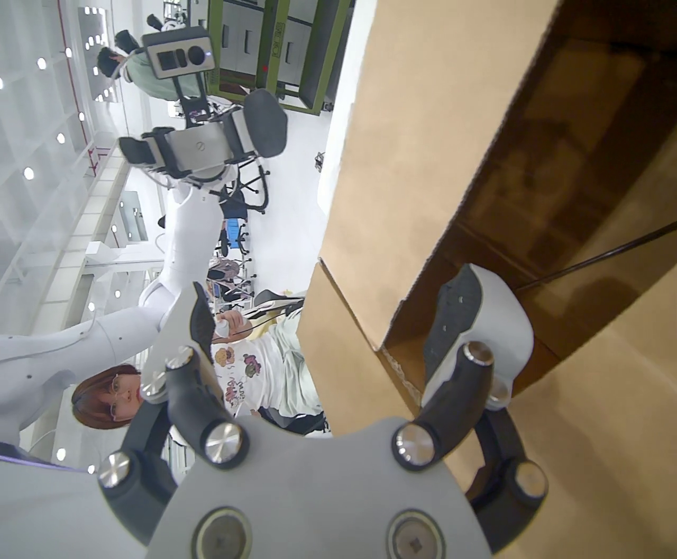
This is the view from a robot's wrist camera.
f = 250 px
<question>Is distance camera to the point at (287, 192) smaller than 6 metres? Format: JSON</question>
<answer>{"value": true}</answer>
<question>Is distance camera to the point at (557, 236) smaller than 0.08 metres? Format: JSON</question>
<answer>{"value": false}</answer>
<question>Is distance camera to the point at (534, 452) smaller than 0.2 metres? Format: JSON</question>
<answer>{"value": true}</answer>
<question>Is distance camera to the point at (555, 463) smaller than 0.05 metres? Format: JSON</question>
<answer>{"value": false}</answer>
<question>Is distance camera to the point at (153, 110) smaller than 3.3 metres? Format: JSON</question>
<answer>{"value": false}</answer>
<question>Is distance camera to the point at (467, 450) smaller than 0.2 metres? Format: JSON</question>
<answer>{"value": true}</answer>
